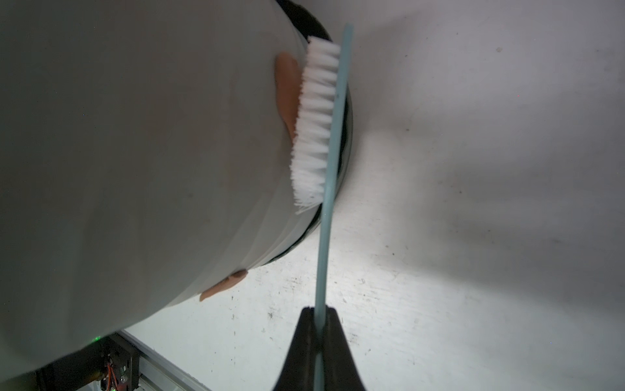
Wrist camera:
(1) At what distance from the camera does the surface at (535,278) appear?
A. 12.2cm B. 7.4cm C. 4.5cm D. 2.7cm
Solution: A
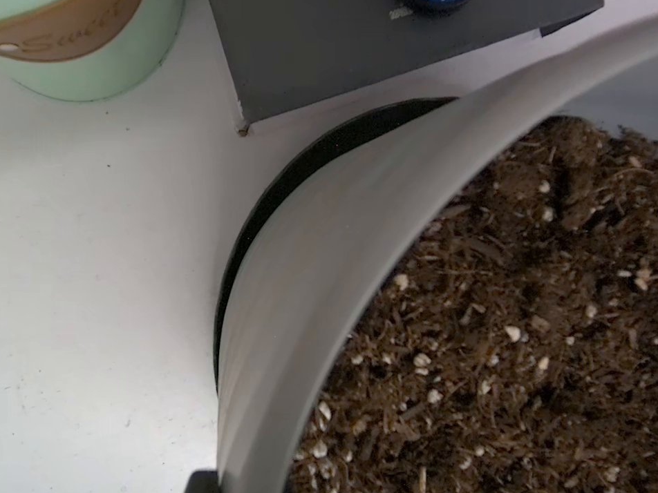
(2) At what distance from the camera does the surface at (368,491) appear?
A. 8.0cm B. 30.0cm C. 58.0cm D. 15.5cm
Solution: D
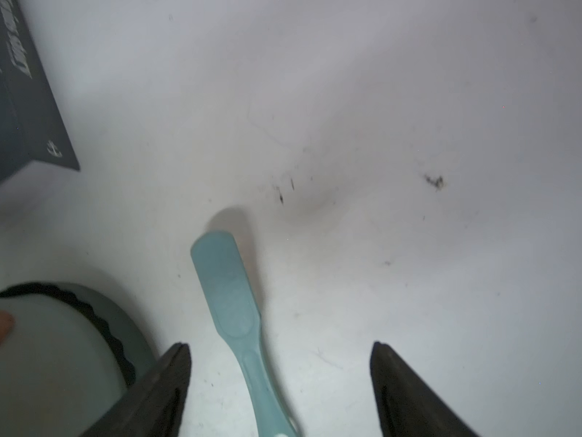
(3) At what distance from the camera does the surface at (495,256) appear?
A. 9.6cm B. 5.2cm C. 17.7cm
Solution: C
